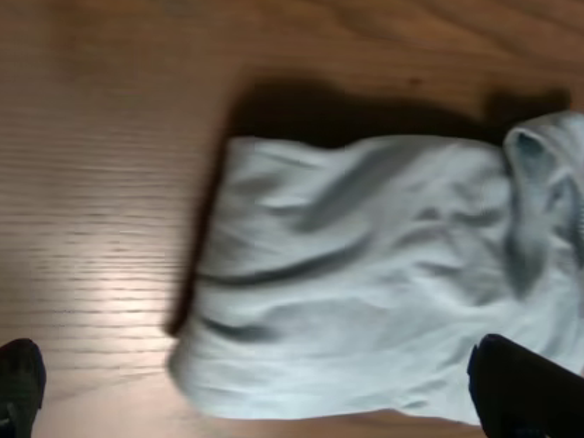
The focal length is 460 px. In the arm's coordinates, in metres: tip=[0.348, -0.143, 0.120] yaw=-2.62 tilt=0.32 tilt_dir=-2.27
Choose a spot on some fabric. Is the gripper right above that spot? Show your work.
Fabric: pixel (400, 245)
Spot straight below the gripper: (172, 180)
Error right in the image ≈ 0.098 m
Error up in the image ≈ -0.029 m
Image right, in the arm's axes = (cos(yaw), sin(yaw)) = (cos(-2.62), sin(-2.62)) = (-0.867, -0.498)
Image up, in the arm's axes = (-sin(yaw), cos(yaw)) = (0.498, -0.867)
Move = error right × image right + error up × image up = 0.098 × (-0.867, -0.498) + (-0.029) × (0.498, -0.867) = (-0.099, -0.024) m
Target = tip + move = (0.348, -0.143) + (-0.099, -0.024) = (0.249, -0.167) m
Distance to move = √((-0.099)² + (-0.024)²) = 0.102 m
Lined up (within 0.02 m)? 0.102 ≥ 0.02, so no
